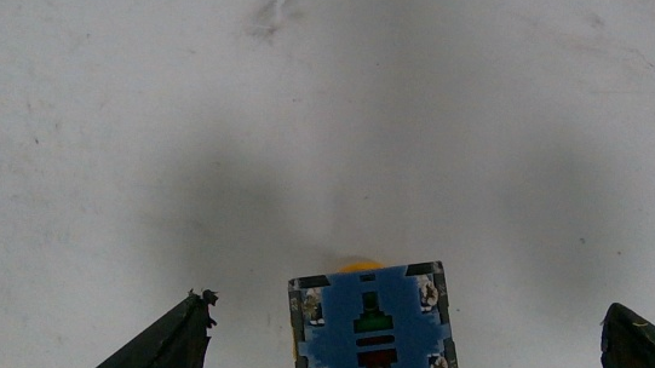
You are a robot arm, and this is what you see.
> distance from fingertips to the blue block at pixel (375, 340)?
The gap is 1.0cm.
